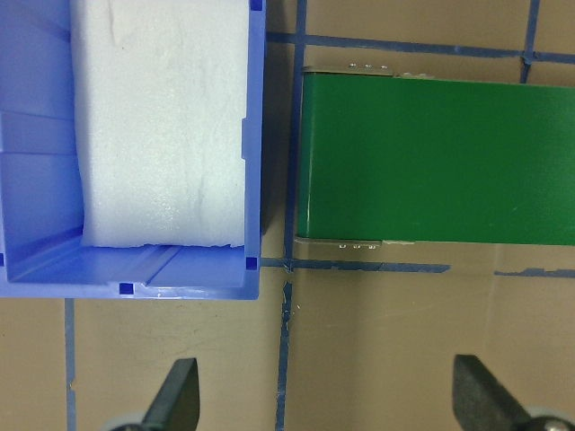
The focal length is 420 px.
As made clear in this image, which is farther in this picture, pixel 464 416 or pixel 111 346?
pixel 111 346

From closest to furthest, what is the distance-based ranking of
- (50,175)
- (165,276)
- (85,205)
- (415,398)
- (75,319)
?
(165,276), (50,175), (85,205), (75,319), (415,398)

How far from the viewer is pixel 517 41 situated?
0.445 meters

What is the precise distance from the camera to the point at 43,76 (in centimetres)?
35.9

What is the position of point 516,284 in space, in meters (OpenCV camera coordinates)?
(0.262, 0.078, 0.482)

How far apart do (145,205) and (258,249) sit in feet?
0.518

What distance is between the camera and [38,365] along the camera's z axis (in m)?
0.468

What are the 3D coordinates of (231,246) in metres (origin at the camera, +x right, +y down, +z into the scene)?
(-0.060, 0.030, 0.428)

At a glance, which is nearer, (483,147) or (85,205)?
(483,147)

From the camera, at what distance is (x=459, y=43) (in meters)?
0.442

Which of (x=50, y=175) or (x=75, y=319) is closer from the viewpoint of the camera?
(x=50, y=175)

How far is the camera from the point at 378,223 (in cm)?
38.9

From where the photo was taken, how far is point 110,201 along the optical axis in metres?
0.414

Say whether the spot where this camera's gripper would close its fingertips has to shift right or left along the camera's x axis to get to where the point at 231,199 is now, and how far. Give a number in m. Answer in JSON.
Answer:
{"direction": "left", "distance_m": 0.072}

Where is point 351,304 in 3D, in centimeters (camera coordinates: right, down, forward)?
(7.0, 10.0, 47.5)

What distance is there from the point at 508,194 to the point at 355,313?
20.5 cm

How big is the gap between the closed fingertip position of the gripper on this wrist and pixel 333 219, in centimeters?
23.4

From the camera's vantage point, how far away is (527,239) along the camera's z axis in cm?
39.8

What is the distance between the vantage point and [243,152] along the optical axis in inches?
12.22

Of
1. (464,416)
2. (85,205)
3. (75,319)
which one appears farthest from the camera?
(75,319)

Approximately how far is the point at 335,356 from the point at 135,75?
0.369 metres

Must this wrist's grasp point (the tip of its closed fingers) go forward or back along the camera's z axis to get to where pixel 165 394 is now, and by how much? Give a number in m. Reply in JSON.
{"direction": "back", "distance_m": 0.040}

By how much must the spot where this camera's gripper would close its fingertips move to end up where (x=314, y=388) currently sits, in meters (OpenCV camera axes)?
(0.016, 0.143, 0.327)

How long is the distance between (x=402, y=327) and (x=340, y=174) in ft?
0.694

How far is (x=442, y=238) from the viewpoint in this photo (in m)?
0.393

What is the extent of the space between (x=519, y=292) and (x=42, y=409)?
1.860 ft

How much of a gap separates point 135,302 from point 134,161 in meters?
0.160
